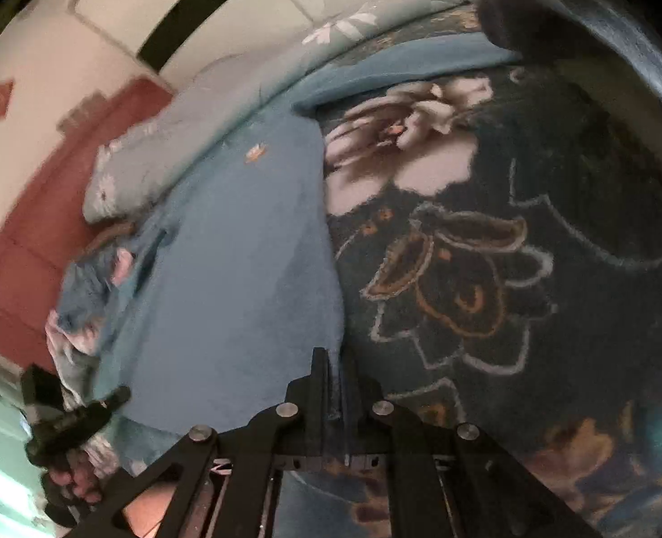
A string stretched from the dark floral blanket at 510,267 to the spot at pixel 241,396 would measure one hundred forty-eight millimetres.
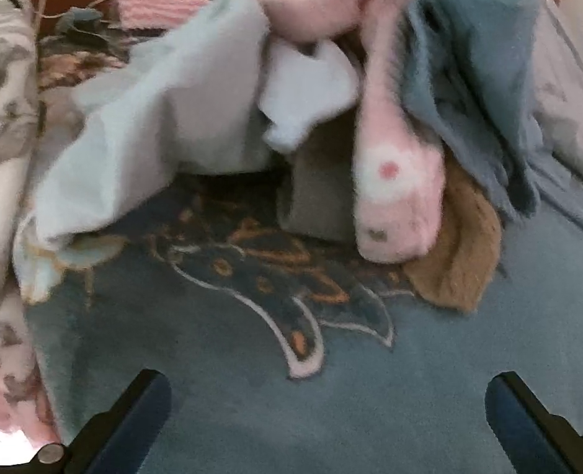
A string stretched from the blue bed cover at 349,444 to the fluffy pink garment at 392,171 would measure one hundred sixteen millimetres.
